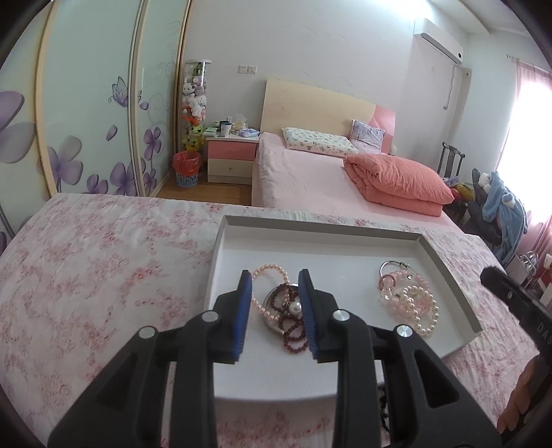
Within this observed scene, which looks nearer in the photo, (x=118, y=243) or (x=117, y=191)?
(x=118, y=243)

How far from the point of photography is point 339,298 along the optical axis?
22.0 cm

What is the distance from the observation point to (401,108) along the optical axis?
1.877 metres

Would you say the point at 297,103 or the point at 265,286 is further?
the point at 297,103

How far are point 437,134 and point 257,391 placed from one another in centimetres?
325.4

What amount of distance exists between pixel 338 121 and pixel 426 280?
2.069 meters

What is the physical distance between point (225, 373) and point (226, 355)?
110 mm

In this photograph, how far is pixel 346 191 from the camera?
1.191 meters

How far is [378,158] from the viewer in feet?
3.897

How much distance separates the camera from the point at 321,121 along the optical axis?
1.909m

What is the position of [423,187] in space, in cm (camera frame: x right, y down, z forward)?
(90.1, -22.6, 104.3)

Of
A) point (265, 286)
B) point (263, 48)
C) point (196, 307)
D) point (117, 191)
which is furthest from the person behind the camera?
point (263, 48)

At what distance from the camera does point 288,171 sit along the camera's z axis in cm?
127.7

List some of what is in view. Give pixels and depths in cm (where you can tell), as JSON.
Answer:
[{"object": "round metal disc", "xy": [271, 312], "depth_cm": 18.6}, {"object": "nightstand", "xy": [231, 159], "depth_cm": 179.4}, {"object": "pink bead bracelet", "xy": [267, 276]}, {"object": "folded coral quilt", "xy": [397, 183], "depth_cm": 103.2}, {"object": "white tray", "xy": [445, 272], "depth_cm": 23.8}, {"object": "pink bed", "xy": [311, 172], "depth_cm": 131.3}]

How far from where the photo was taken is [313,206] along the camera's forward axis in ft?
3.255

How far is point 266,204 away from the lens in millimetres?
998

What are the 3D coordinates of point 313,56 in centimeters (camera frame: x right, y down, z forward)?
(37.1, -164.3, 155.7)

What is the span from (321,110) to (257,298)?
82.31 inches
